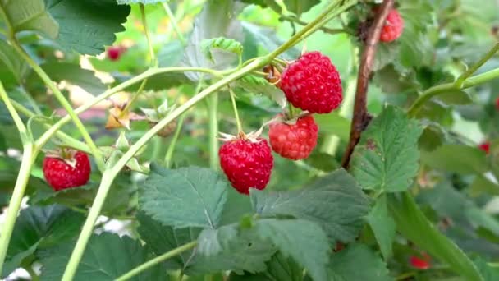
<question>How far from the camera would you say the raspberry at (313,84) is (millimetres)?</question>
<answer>~334 millimetres.</answer>
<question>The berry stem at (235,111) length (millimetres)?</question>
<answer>~17 millimetres.</answer>
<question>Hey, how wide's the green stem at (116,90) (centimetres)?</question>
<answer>~0.2 centimetres.</answer>
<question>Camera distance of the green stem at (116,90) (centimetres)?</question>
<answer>~33.1 centimetres.</answer>
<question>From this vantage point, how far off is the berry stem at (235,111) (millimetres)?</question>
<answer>~346 millimetres.</answer>
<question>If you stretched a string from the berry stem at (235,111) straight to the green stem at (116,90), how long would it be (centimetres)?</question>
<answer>~4.5 centimetres.</answer>
